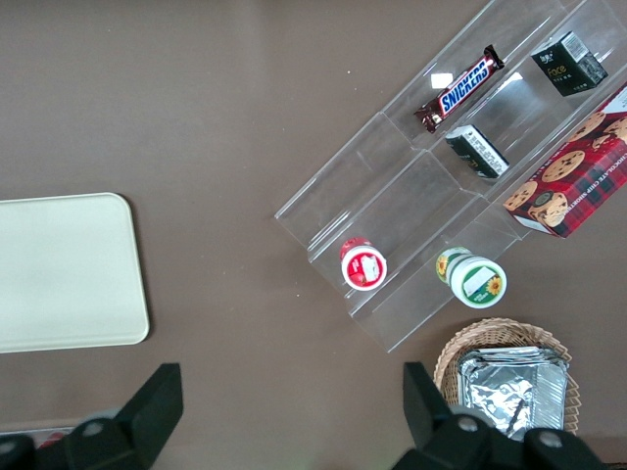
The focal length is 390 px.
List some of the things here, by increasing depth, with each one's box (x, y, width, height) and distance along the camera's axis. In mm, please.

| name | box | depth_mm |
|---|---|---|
| white green plastic jar | [436, 247, 70, 61] | 381 |
| chocolate bar | [445, 125, 63, 53] | 456 |
| chocolate bar | [414, 45, 91, 88] | 504 |
| clear plastic organizer | [275, 0, 352, 351] | 603 |
| round wicker basket | [434, 318, 147, 116] | 630 |

